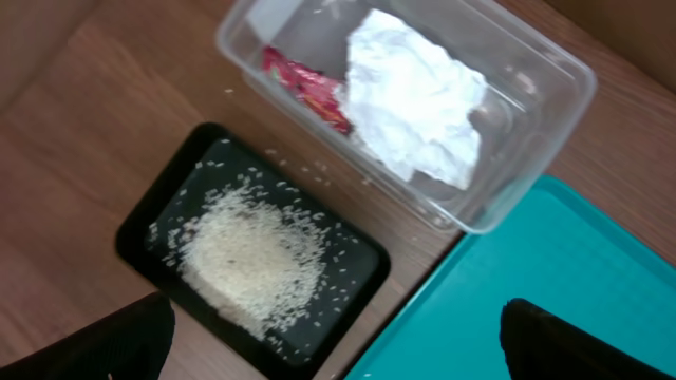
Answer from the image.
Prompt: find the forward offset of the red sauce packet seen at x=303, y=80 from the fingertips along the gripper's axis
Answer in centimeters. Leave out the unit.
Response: 34.8

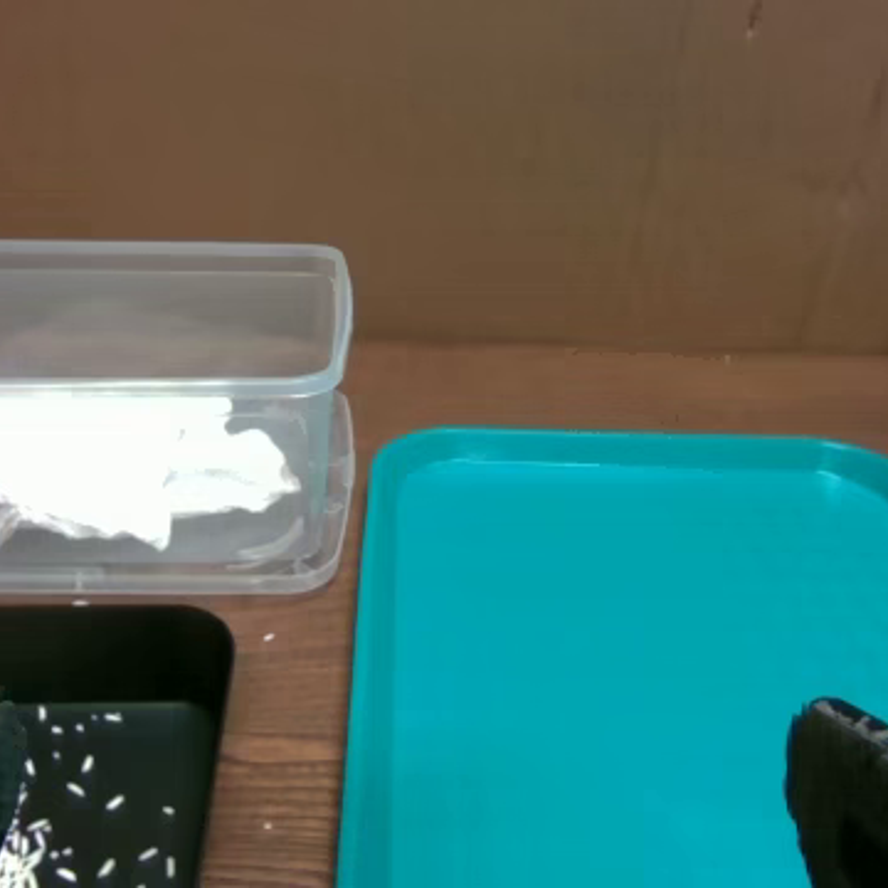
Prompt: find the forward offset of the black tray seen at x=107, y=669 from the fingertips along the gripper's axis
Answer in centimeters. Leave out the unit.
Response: 15.9

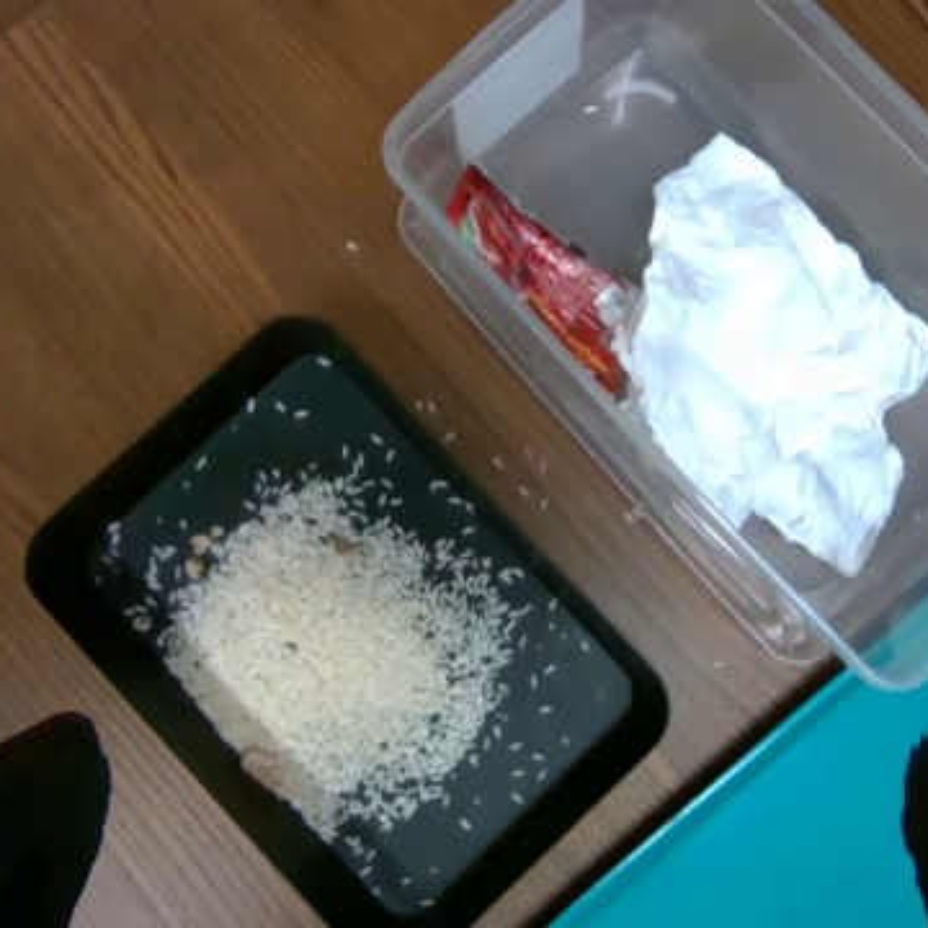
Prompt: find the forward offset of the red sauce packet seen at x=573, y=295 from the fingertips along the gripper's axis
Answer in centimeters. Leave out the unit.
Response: 35.4

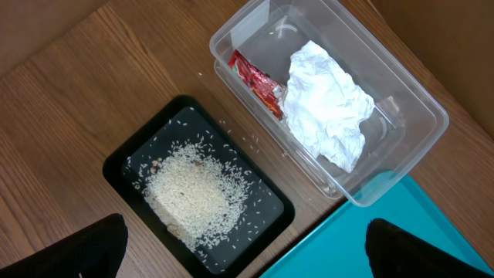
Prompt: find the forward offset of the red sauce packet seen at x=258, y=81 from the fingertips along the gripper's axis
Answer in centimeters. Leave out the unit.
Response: 35.8

